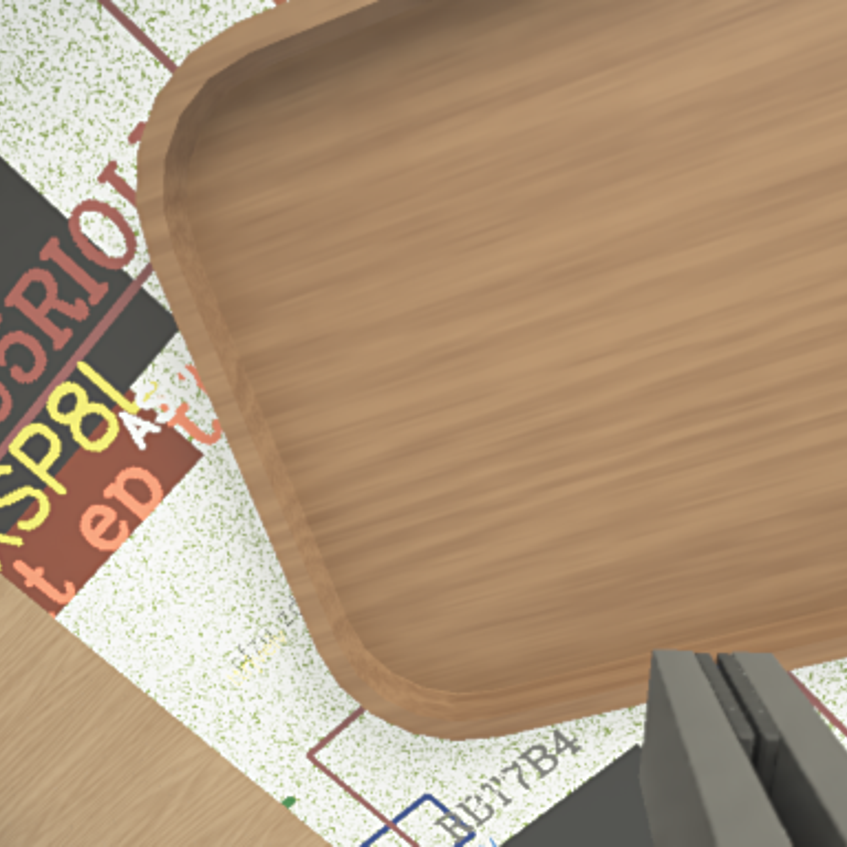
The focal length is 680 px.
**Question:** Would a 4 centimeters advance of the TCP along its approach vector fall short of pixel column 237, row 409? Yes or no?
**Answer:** yes

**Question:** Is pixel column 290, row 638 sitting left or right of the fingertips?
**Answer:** left

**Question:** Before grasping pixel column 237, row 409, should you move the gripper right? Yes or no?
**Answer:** no

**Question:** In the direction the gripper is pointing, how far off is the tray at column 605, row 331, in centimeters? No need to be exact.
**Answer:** 10 centimeters

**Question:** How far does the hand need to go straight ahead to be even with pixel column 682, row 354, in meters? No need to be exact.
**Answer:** 0.09 meters

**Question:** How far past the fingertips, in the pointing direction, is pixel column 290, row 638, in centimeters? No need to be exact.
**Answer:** 10 centimeters

